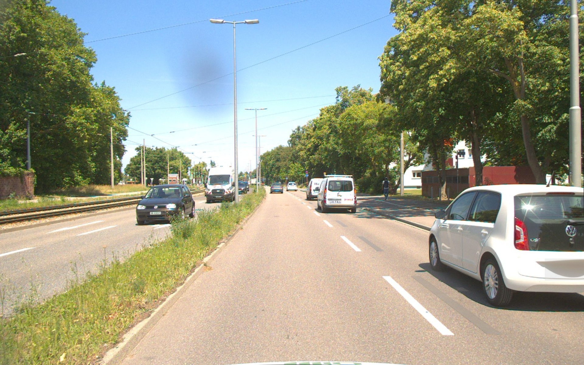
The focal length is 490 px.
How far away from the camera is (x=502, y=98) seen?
2556 centimetres

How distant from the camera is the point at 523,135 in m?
20.0

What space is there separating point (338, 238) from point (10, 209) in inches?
990

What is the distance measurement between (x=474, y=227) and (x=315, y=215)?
52.2ft

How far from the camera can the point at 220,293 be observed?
688cm

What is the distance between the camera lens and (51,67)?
144ft

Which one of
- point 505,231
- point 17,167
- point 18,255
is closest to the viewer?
point 505,231

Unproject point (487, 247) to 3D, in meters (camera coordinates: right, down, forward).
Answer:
(2.51, 0.85, 6.46)

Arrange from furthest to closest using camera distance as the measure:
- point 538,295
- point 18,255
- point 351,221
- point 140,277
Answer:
point 351,221 > point 18,255 > point 140,277 > point 538,295

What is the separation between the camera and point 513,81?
20.1m

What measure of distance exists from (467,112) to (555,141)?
6.71 meters

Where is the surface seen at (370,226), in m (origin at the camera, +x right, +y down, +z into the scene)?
(2.60, 1.58, 17.28)

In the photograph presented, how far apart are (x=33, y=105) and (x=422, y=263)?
4253 centimetres

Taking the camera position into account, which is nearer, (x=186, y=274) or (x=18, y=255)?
(x=186, y=274)

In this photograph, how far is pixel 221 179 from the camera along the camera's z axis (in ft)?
131

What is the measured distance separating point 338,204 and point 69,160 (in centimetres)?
3956

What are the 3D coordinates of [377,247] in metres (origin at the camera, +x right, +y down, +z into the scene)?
(1.87, 1.52, 11.46)

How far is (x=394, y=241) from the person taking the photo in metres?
13.0

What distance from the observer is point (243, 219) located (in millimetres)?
18524

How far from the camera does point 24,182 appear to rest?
42.4m

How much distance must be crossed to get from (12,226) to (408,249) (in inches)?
606

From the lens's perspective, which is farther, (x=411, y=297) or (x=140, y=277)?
(x=140, y=277)

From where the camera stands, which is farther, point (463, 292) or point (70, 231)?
point (70, 231)
